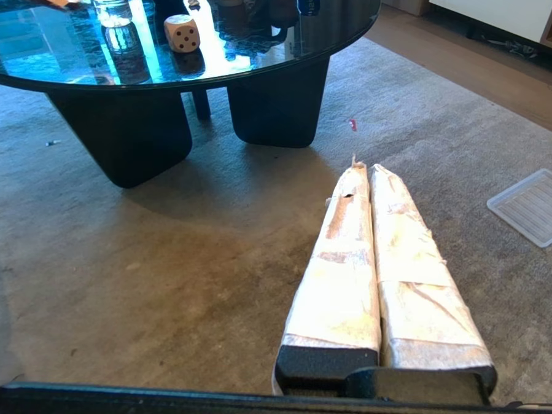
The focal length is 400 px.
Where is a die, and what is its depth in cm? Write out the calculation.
Position in the image: (180, 27)
Endpoints: (167, 37), (198, 29)
Apparent span = sqrt((198 - 167)^2 + (37 - 29)^2) = 32 px
Real span: about 5.4 cm
Distance from the camera = focal length * real span / apparent span = 400 * 5.4 / 32 = 67.5 cm
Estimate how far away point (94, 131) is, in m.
0.917
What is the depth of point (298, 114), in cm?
113.8
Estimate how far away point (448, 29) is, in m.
1.986
